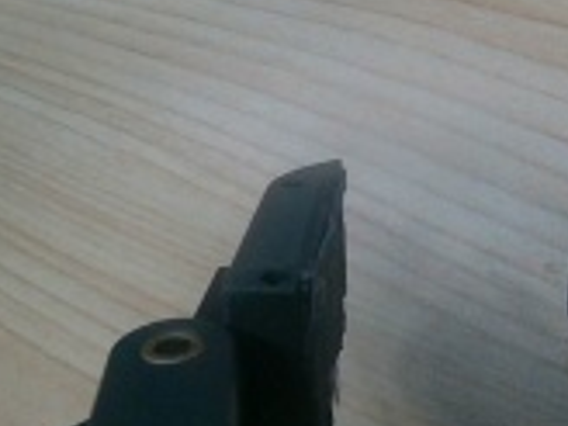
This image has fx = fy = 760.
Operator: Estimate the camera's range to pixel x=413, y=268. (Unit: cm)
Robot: 13
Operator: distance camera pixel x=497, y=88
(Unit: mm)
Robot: 143
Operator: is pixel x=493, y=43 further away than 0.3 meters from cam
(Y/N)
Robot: N
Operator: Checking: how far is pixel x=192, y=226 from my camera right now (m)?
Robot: 0.15
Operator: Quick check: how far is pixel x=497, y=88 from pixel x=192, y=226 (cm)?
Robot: 7
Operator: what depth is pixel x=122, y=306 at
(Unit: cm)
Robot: 14
